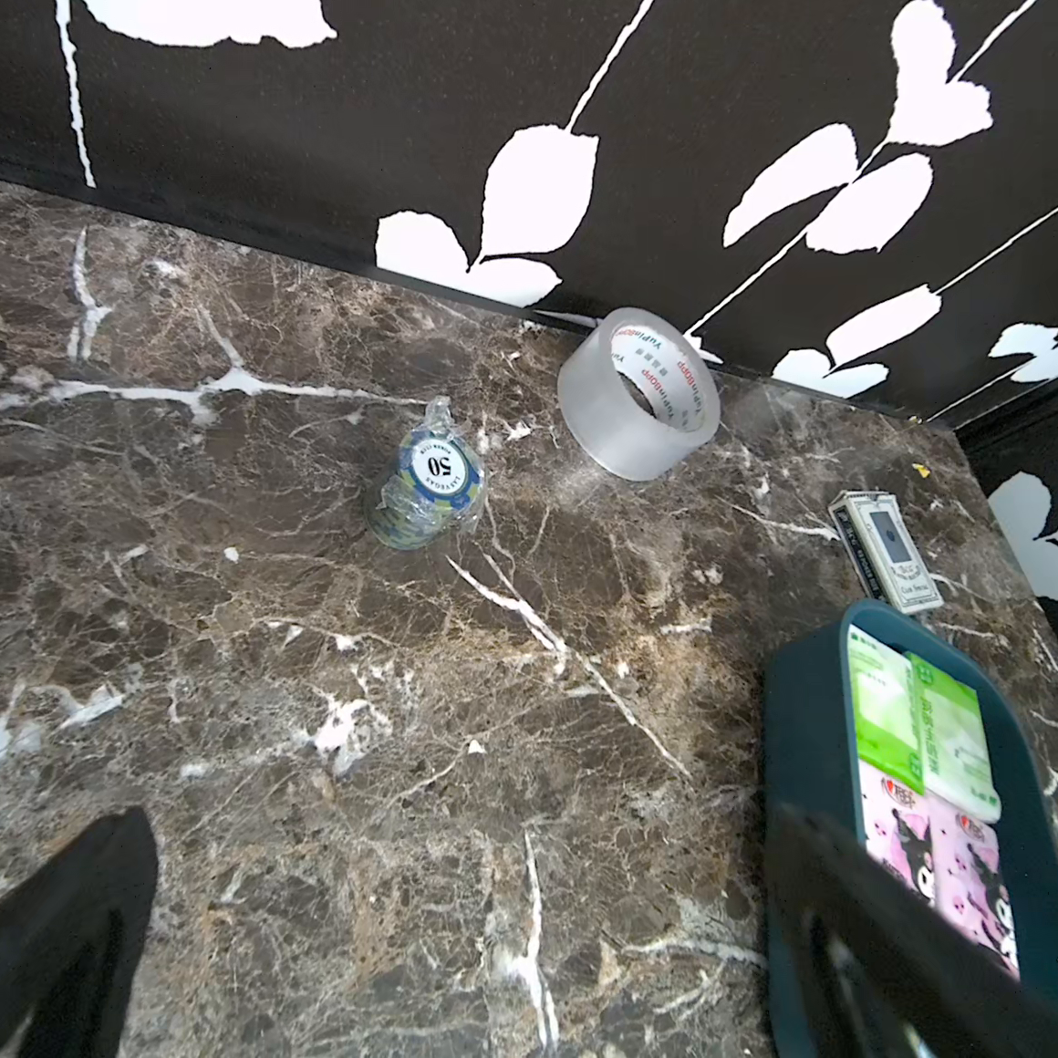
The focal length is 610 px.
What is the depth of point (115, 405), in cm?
27.0
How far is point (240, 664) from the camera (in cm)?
25.0
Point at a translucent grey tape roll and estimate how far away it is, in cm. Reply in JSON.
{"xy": [637, 348], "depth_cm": 42.7}
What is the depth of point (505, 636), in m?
0.312
